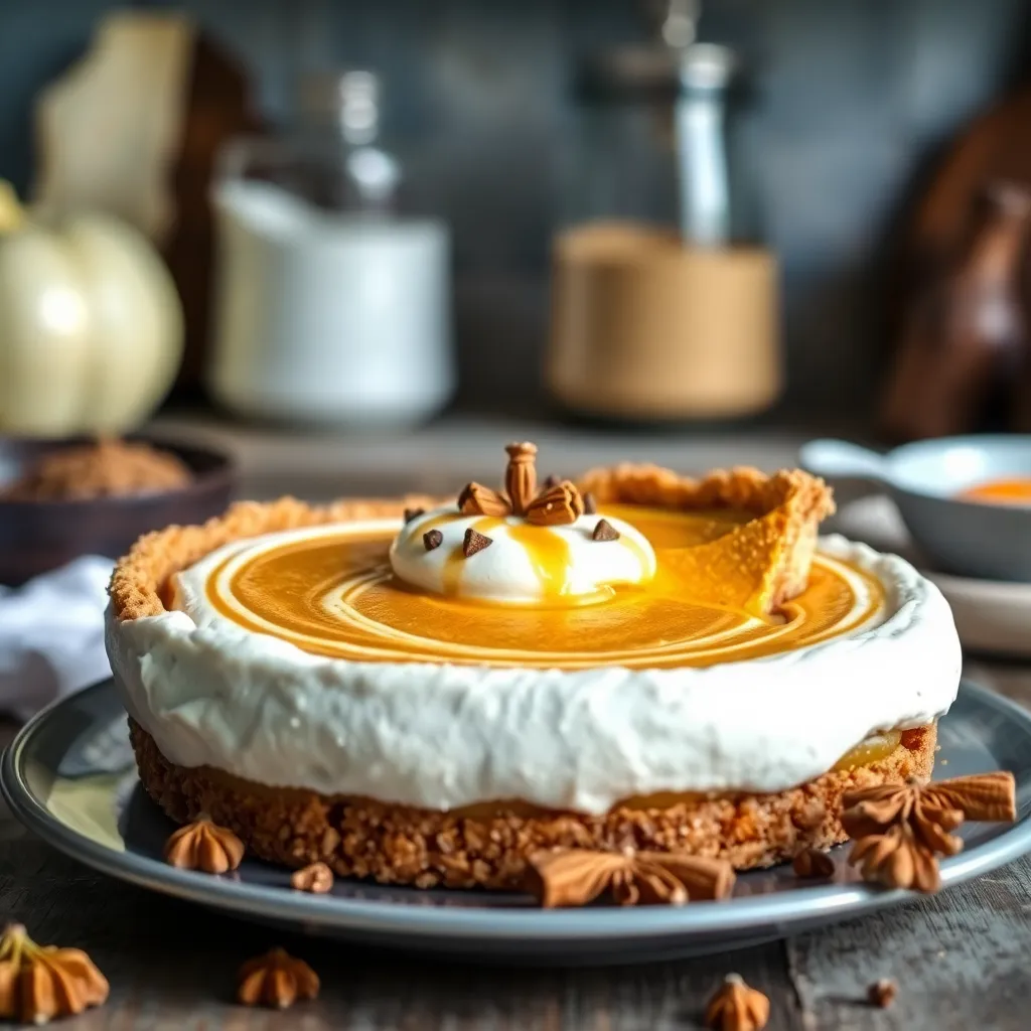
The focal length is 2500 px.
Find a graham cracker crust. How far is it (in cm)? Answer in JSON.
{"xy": [506, 830], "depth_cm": 63.7}
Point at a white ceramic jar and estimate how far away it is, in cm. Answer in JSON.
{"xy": [329, 311], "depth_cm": 132.2}
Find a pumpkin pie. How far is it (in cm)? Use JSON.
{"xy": [528, 674], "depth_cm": 63.9}
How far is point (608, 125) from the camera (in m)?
1.333
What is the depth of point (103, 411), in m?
1.318
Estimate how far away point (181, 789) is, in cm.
67.9
